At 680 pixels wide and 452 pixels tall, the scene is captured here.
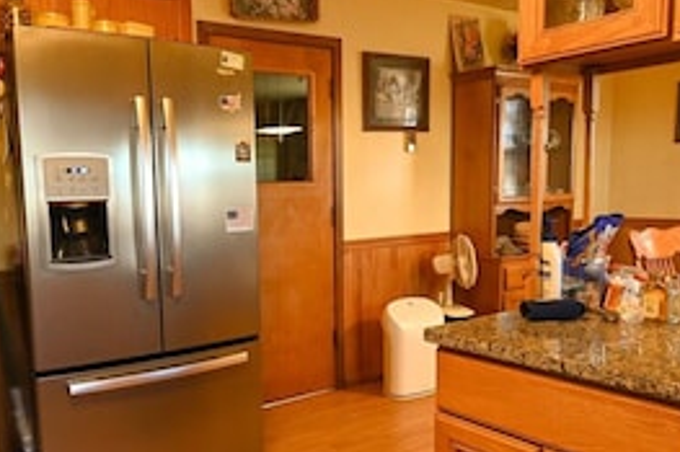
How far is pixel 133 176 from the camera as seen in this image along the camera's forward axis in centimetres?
226

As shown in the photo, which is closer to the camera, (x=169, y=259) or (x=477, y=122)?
(x=169, y=259)

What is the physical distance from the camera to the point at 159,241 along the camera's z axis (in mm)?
2322

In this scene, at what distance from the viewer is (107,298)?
7.27 ft

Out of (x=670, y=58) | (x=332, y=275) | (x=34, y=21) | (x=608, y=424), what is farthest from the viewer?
(x=332, y=275)

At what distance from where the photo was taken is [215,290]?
8.20 ft

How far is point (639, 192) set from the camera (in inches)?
214

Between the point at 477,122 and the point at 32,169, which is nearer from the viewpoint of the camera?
the point at 32,169

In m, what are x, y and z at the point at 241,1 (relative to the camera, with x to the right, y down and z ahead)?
(-0.56, -1.21, 3.46)

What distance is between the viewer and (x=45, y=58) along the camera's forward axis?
6.79ft

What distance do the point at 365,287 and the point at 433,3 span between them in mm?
1954

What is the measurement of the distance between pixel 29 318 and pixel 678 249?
3554mm

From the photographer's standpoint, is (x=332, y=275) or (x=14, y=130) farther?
(x=332, y=275)

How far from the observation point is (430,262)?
14.8 feet

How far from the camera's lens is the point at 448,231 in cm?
463

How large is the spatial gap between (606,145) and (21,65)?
4.82 m

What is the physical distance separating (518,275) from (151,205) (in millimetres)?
2785

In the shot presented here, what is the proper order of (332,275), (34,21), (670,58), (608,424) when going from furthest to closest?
(332,275) > (34,21) > (670,58) > (608,424)

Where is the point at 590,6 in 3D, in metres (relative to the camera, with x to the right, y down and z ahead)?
(0.63, -0.57, 1.80)

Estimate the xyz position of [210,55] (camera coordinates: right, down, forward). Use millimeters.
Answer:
(-523, -662, 2465)

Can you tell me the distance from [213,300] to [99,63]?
995 mm

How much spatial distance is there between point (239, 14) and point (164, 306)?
5.99ft

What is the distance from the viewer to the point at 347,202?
4.01 m
